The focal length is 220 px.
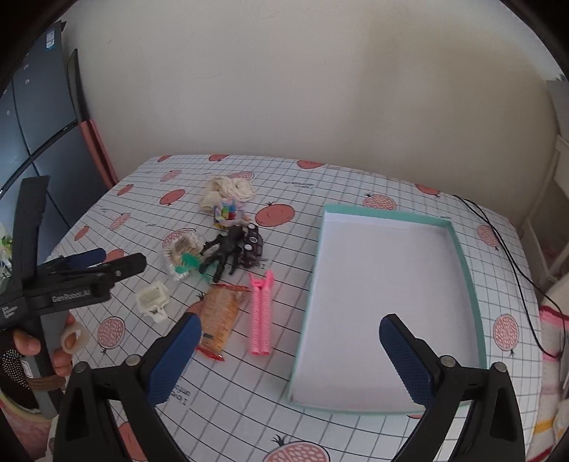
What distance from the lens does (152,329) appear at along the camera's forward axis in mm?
251

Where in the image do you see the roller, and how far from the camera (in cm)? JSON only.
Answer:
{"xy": [261, 315], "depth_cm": 23.9}

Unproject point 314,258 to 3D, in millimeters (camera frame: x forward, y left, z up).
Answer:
(314, -37, -11)

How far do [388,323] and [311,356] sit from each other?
0.492 feet

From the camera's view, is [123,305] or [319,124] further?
[319,124]

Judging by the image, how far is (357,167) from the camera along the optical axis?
1.718 ft

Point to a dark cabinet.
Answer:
[39,117]

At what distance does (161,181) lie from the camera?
21.74 inches

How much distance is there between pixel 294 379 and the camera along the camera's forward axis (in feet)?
0.641

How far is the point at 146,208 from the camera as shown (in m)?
0.464

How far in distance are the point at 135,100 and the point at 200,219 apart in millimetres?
841

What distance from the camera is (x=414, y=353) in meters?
0.069

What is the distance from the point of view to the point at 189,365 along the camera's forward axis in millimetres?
219

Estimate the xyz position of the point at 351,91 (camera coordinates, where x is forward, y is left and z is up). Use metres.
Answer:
(0.390, -0.145, 0.368)

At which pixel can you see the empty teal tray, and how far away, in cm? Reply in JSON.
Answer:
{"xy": [469, 284], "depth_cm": 22.5}

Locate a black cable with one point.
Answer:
[512,256]

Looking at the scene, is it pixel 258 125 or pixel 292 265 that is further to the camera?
pixel 258 125

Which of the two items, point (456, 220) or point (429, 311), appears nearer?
point (429, 311)

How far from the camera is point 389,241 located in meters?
0.318

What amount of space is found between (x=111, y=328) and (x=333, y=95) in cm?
65.0

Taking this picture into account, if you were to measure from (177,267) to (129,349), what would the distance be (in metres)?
0.147
